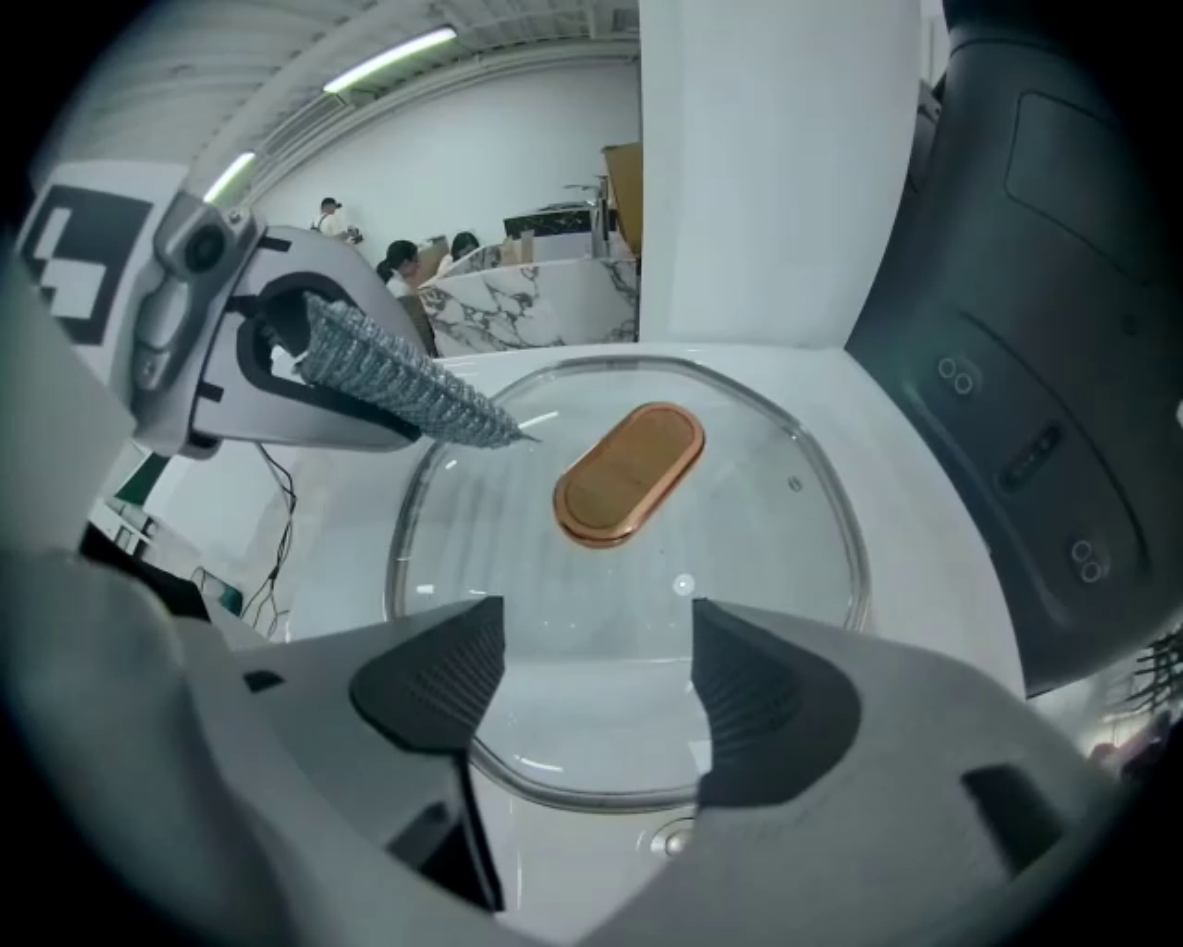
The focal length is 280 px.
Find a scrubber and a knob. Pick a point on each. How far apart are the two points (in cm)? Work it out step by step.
Scrubber: at (409, 389), depth: about 7.7 cm
Knob: at (633, 472), depth: about 10.6 cm
Offset in the image plane: about 7.8 cm
Depth offset = 10.6 - 7.7 = 2.9 cm
Total distance = sqrt(offset in the image plane^2 + depth offset^2) = sqrt(7.8^2 + 2.9^2) = 8.3 cm
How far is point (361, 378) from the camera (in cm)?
6.6
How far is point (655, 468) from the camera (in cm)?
10.6
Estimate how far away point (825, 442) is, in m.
0.187
